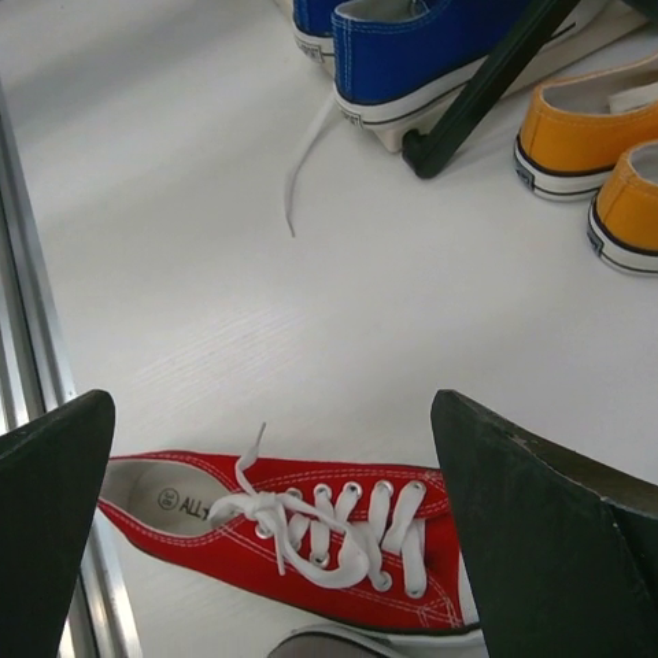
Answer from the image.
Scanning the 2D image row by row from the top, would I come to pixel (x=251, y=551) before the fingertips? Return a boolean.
False
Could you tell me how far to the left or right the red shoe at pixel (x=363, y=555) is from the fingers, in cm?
right 4.2
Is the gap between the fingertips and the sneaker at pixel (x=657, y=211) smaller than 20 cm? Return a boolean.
False
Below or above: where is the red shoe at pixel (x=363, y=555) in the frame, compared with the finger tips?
Below
